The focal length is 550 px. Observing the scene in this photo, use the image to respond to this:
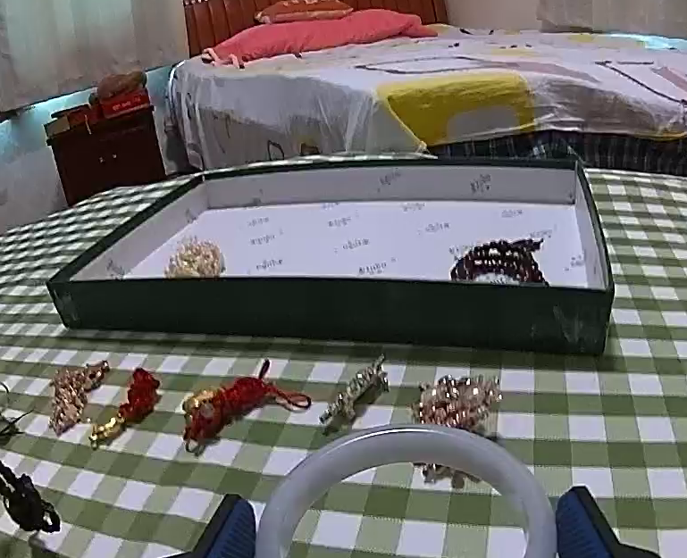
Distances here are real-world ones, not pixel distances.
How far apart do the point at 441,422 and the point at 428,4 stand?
3.070 m

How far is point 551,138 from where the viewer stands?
71.7 cm

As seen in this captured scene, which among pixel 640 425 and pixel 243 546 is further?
pixel 640 425

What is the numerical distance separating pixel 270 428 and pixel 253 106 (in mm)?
1004

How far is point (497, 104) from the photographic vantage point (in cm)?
67.7

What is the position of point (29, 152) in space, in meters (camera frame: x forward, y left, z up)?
(2.273, 1.508, 0.657)

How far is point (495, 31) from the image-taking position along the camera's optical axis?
2.447 meters

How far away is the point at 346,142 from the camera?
2.354 feet

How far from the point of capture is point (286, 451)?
0.209 metres

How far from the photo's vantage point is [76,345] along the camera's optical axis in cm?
31.9

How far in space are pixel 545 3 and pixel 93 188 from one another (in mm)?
2046

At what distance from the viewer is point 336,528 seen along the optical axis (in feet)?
0.561

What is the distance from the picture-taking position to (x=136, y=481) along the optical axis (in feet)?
0.668

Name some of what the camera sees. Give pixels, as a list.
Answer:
- bangle (405, 550)

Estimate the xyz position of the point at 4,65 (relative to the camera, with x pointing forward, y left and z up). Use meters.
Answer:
(1.968, 1.517, 1.005)

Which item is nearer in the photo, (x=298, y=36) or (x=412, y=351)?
(x=412, y=351)

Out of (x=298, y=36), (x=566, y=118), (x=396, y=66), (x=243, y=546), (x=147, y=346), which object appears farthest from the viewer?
(x=298, y=36)

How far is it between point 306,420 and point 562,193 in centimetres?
28.7
